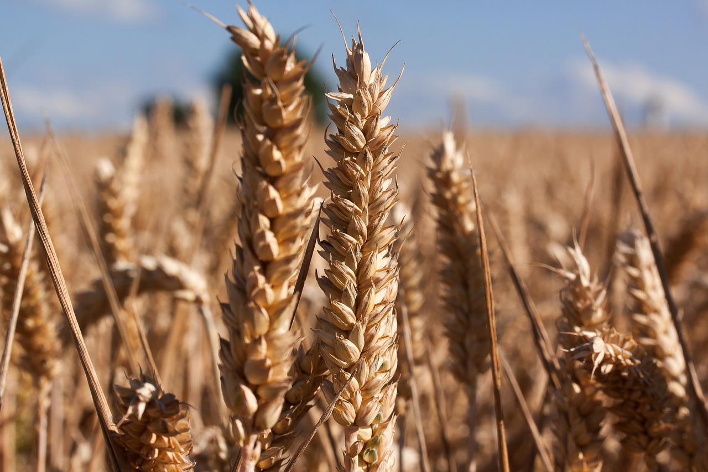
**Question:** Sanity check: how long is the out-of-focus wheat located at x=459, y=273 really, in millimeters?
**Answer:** 107 mm

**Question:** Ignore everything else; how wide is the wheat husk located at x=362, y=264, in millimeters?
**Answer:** 13 mm

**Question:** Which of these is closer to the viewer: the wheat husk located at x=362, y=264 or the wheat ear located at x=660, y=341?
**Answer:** The wheat husk

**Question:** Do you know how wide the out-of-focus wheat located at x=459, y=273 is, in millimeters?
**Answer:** 14 mm

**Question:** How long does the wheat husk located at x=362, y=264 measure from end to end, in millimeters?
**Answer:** 90 mm

